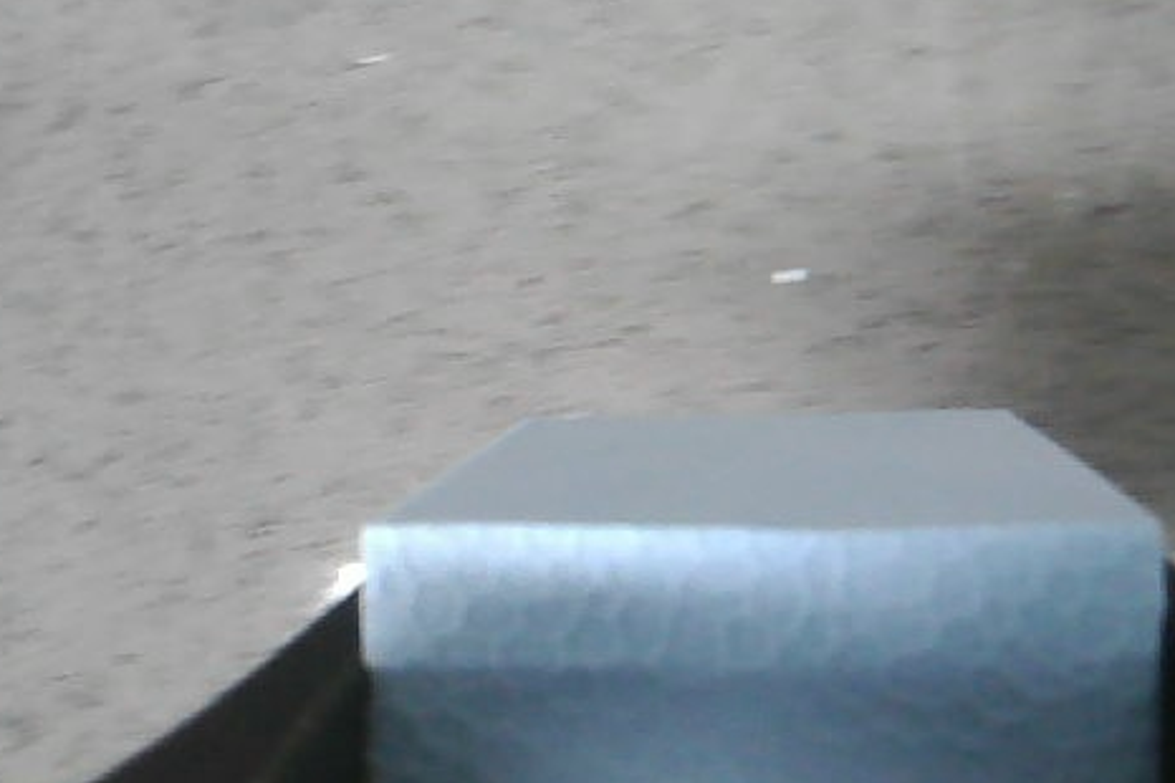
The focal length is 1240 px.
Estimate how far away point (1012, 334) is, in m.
0.261
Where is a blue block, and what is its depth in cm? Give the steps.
Location: (751, 663)
Opposite edges: (367, 663), (1158, 663)
Span in the image = 1158 - 367 = 791 px
Physical span ≈ 5.7 cm
Depth = focal length * physical span / span in the image = 1240 * 5.7 / 791 = 8.9 cm
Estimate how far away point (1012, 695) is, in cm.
9.5
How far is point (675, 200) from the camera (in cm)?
27.5
